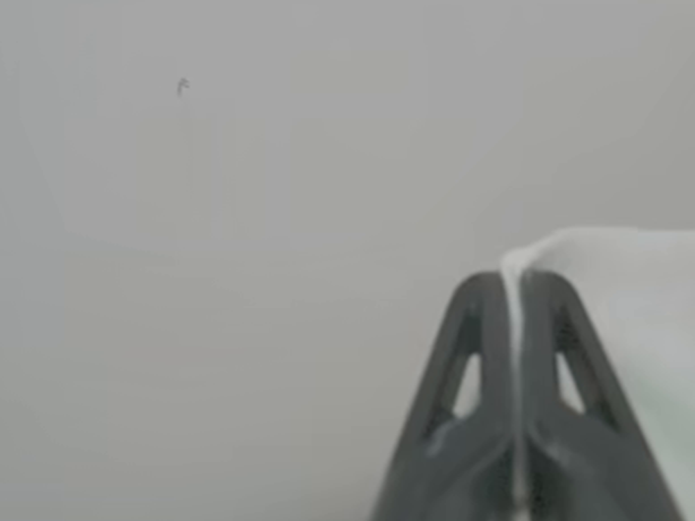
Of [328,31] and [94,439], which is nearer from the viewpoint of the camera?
[328,31]

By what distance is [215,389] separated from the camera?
0.602 meters

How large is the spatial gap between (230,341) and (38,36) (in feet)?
0.718

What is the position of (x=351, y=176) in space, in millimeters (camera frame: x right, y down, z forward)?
(3, -47, 498)

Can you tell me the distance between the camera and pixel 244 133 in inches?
18.82

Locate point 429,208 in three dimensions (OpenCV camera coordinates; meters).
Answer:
(0.047, -0.030, 0.514)

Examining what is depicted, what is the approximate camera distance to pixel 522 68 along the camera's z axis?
0.456 m

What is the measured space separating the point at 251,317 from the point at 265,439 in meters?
0.111

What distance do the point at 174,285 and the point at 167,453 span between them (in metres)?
0.147

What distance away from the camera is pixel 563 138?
48.6 centimetres

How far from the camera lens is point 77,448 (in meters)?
0.628

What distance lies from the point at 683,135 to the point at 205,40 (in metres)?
0.270

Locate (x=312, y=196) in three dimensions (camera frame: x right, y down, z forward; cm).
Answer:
(-1.9, -3.7, 50.6)

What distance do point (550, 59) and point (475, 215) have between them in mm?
108

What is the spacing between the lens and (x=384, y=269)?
54.4 cm

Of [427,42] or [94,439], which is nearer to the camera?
[427,42]

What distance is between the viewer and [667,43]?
0.448 meters

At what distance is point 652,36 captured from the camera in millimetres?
444

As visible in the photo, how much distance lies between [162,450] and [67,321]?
0.123 metres

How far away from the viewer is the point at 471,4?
0.432m
